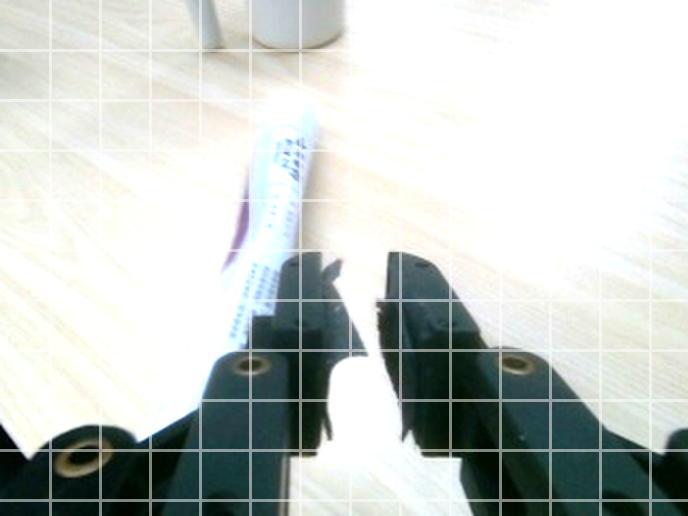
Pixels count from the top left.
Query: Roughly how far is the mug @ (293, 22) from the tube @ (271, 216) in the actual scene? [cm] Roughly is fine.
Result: 19 cm
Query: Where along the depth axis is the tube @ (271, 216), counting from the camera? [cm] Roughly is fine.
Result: 18 cm
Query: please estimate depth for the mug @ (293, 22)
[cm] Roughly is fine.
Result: 31 cm
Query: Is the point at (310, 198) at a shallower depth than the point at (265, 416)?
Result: no
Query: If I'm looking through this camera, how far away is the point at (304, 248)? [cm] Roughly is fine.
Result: 22 cm
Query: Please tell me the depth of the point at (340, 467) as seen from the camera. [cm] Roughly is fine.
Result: 15 cm
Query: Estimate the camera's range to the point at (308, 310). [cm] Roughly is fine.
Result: 8 cm
